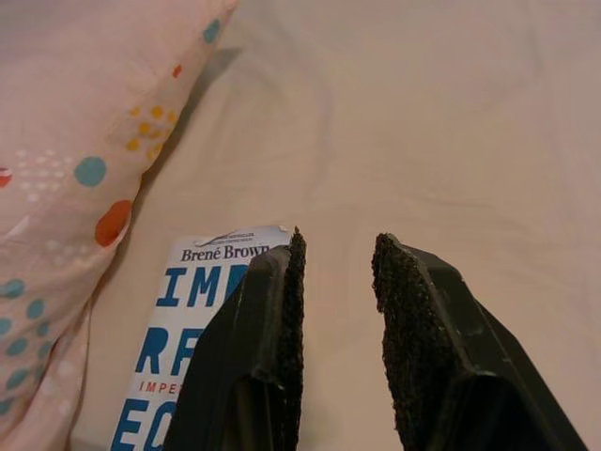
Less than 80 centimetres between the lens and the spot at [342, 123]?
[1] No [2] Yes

2

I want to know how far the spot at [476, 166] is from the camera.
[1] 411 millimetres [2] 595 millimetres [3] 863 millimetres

1

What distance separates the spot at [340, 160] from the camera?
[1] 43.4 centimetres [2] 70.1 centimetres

1

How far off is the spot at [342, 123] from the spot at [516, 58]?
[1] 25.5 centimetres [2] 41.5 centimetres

1

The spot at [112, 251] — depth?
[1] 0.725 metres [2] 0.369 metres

2

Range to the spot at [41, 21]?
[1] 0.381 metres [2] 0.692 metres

1

